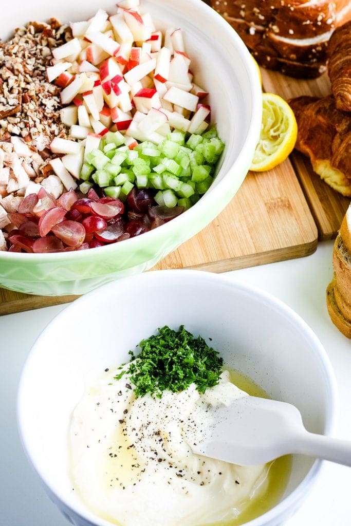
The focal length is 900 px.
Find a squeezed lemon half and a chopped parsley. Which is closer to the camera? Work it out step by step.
Squeezed lemon half: pixel (275, 133), depth ~ 67.3 cm
Chopped parsley: pixel (173, 364), depth ~ 54.8 cm
Compare the depths: 54.8 < 67.3
Closer: chopped parsley
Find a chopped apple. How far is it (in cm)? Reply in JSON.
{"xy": [181, 98], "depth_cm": 63.2}
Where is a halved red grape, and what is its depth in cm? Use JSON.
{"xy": [165, 212], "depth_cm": 59.9}
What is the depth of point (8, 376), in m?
0.61
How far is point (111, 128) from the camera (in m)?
0.64
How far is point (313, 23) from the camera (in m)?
0.68
